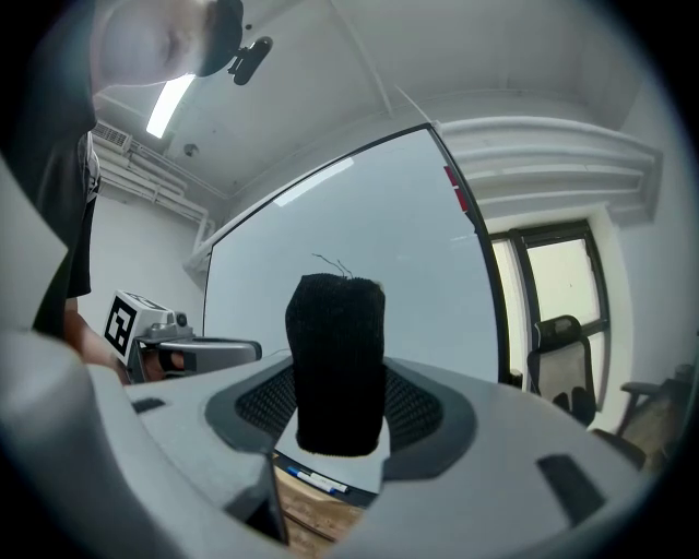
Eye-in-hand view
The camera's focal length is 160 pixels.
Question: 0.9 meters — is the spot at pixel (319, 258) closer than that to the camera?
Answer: yes

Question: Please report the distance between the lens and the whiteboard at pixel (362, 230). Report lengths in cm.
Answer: Maybe 36.9 centimeters.

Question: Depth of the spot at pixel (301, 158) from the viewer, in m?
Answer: The depth is 1.781 meters.

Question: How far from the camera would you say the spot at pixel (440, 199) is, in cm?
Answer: I'd estimate 29.4 centimeters.

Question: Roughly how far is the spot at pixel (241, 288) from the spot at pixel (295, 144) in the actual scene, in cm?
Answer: ~208.6 centimeters

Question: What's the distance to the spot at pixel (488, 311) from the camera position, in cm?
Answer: 22.3 centimeters or so.

